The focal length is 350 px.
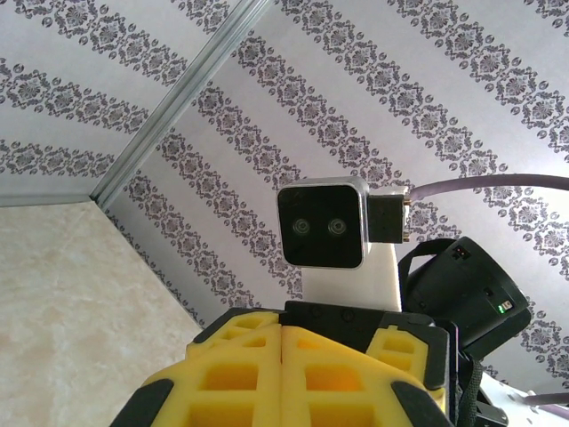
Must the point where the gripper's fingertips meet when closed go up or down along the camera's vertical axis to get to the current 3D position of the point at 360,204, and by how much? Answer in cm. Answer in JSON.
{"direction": "up", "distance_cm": 4.0}

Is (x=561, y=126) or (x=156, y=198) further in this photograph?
(x=156, y=198)

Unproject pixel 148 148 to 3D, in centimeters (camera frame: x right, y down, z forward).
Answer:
(-29.9, -15.7, 80.3)

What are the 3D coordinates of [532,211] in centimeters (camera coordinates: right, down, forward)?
(45.2, -0.9, 61.4)

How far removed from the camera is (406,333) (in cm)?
13.2

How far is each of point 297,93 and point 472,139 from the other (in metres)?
0.342

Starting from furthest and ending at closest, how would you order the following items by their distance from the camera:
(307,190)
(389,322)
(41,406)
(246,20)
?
(246,20) → (41,406) → (307,190) → (389,322)

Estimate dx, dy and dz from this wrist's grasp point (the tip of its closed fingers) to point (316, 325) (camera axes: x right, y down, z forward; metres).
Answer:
(0.018, 0.018, 0.076)

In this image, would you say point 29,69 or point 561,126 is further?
point 561,126

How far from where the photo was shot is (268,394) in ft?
0.198

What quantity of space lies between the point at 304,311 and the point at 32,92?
1.892 feet

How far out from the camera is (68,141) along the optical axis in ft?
2.153

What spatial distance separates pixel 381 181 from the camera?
681mm

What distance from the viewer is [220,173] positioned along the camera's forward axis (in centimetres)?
77.0

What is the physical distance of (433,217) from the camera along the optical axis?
0.662 m

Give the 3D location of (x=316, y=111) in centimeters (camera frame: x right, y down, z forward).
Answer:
(7.5, -21.1, 70.3)

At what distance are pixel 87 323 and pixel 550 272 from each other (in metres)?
0.792

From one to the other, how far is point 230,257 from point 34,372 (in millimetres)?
411

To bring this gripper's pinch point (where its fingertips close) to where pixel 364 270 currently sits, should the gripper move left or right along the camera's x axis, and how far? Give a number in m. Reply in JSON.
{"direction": "right", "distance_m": 0.041}

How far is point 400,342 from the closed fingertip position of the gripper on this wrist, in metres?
0.056

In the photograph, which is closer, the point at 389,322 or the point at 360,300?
the point at 389,322

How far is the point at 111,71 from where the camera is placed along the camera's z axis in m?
0.606

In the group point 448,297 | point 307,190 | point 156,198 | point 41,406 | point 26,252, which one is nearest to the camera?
point 307,190

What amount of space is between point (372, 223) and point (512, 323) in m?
0.141

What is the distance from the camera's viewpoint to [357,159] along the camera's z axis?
689mm

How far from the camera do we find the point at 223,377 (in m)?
0.073

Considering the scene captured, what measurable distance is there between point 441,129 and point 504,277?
0.508m
